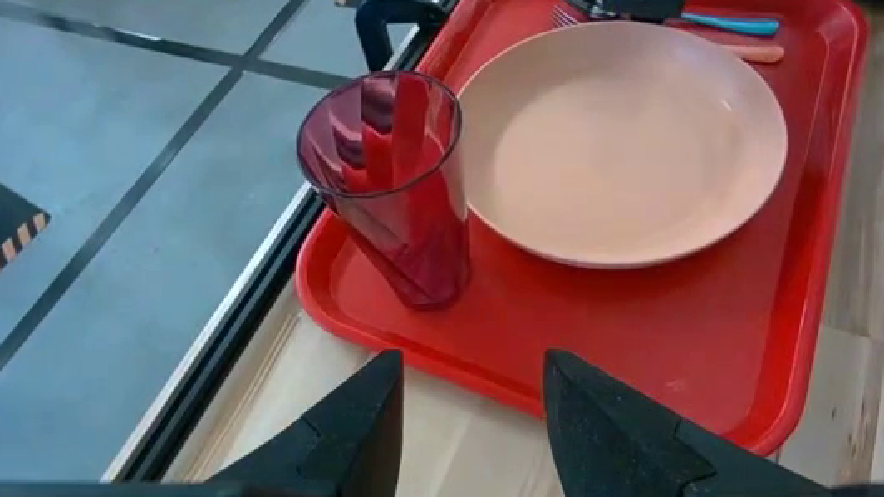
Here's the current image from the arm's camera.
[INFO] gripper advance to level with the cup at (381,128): 24.1 cm
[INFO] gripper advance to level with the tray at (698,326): 23.4 cm
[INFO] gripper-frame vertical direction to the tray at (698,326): down
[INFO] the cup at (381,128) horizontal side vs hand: left
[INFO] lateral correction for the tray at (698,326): right
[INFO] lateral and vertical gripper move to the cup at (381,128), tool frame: left 4.1 cm, up 3.2 cm
